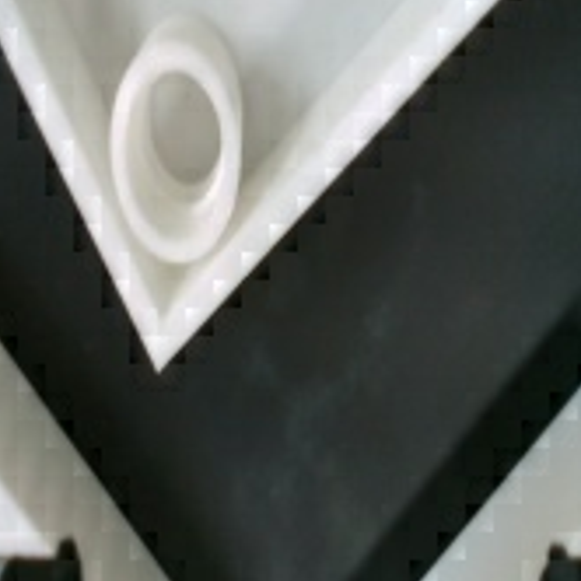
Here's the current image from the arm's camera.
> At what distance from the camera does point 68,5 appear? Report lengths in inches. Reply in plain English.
The distance between the lens and point 68,5 is 6.1 inches.
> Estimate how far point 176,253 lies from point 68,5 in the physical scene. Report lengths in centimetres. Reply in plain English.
Point 68,5 and point 176,253 sit about 5.2 centimetres from each other.
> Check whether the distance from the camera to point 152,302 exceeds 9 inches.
Nope
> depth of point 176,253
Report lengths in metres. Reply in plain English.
Point 176,253 has a depth from the camera of 0.144 metres.
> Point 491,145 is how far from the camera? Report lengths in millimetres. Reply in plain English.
From the viewpoint of this photo, point 491,145 is 174 millimetres away.
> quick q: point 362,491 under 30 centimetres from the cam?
Yep
